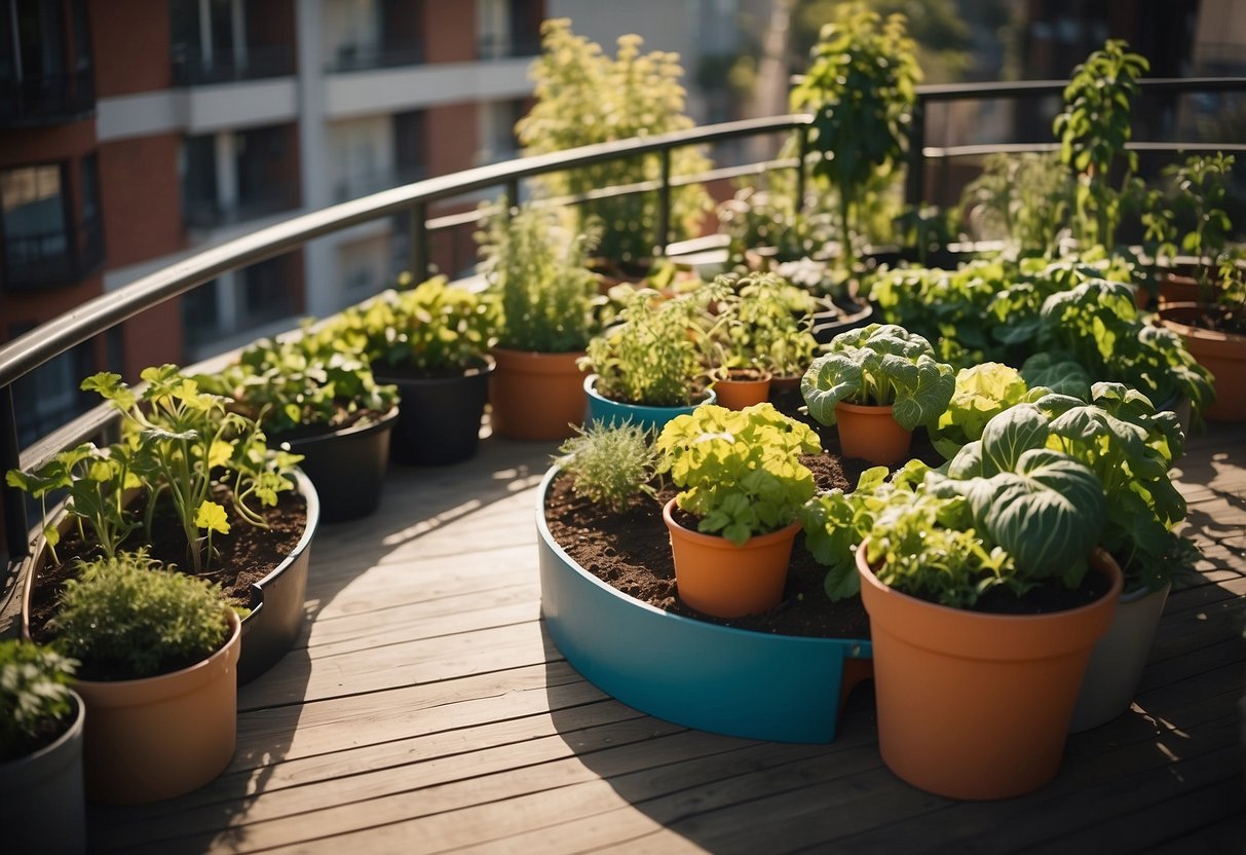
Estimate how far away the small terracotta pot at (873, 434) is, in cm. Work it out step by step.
Endpoints: (837, 434), (912, 434)
Real size ≈ 19.2 cm
Size in pixels = 912 - 837 = 75 px
Focal length ≈ 1260 px
Depth = focal length · real size / size in pixels = 1260 · 19.2 / 75 = 322.6 cm
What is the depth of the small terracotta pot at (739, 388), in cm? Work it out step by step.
Endpoints: (713, 389), (769, 389)
Real size ≈ 17.0 cm
Size in pixels = 769 - 713 = 56 px
Depth = focal length · real size / size in pixels = 1260 · 17.0 / 56 = 382.5 cm
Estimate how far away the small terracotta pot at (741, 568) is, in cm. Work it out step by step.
Endpoints: (664, 523), (800, 524)
Real size ≈ 29.7 cm
Size in pixels = √((800 - 664)² + (524 - 523)²) = 136 px
Depth = focal length · real size / size in pixels = 1260 · 29.7 / 136 = 275.2 cm
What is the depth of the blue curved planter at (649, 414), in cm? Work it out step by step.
Endpoints: (583, 389), (716, 399)
Real size ≈ 39.3 cm
Size in pixels = √((716 - 583)² + (399 - 389)²) = 133 px
Depth = focal length · real size / size in pixels = 1260 · 39.3 / 133 = 372.3 cm
